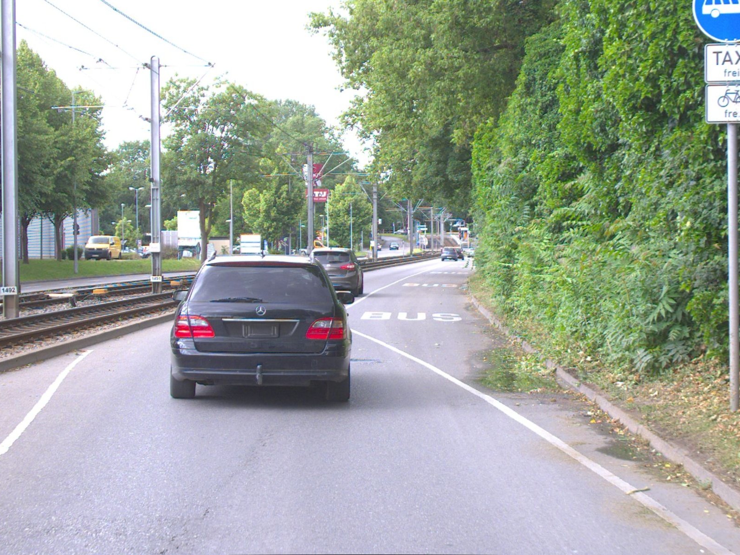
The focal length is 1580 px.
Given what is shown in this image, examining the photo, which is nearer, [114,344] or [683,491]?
[683,491]

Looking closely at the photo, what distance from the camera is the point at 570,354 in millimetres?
19850

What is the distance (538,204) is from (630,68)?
42.4 feet

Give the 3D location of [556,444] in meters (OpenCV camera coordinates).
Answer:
(1.48, 1.32, 12.65)

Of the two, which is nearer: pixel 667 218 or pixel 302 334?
pixel 302 334

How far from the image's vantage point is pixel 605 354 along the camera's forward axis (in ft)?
61.1

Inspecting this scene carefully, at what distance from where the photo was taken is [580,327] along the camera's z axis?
20280 millimetres

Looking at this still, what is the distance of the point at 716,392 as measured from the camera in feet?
46.6

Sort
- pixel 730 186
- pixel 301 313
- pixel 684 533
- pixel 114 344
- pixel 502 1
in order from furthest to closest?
pixel 502 1, pixel 114 344, pixel 301 313, pixel 730 186, pixel 684 533

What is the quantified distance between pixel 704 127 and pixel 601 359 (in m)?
4.59

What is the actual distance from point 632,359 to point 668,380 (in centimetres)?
151

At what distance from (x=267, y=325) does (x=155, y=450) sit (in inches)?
108

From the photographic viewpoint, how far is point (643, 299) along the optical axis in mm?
16444

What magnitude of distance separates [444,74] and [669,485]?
24.9 meters

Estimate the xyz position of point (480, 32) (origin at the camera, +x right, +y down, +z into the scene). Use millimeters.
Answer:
(2374, -5237, 34102)

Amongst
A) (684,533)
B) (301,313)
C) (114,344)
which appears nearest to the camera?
(684,533)

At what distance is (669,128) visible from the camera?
49.4 ft

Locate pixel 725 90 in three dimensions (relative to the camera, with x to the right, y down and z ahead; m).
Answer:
(2.83, -1.48, 12.65)

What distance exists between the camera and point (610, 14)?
15133 mm

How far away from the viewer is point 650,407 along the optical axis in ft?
46.4

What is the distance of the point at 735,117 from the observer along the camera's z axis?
12642mm

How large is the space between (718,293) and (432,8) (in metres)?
21.7

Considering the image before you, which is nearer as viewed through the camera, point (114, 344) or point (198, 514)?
point (198, 514)
